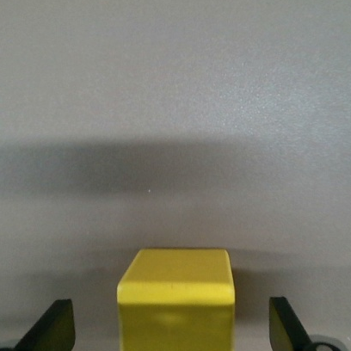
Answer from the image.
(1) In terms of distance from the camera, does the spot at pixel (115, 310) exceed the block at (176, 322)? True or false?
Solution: True
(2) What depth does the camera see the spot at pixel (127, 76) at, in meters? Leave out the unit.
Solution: 0.178
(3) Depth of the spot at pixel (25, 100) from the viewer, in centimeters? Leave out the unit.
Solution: 18.5
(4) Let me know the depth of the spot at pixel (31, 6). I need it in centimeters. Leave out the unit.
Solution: 18.0
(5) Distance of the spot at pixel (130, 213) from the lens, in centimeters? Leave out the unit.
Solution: 18.6
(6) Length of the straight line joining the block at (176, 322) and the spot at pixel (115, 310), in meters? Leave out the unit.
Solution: 0.071
